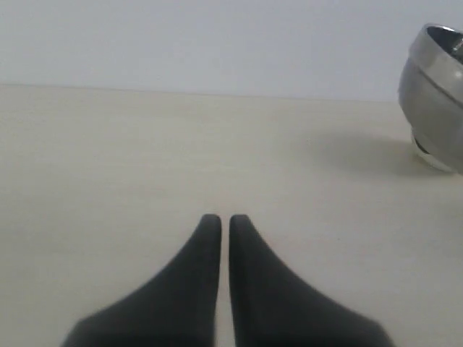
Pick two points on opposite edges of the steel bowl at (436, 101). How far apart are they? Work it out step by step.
Actual size ≈ 18.4 cm
Opposite edges: (430, 24), (430, 164)
Size in the image = 164 − 24 = 140 px
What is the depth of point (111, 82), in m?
0.673
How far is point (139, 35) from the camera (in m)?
0.626
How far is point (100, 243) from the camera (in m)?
0.362
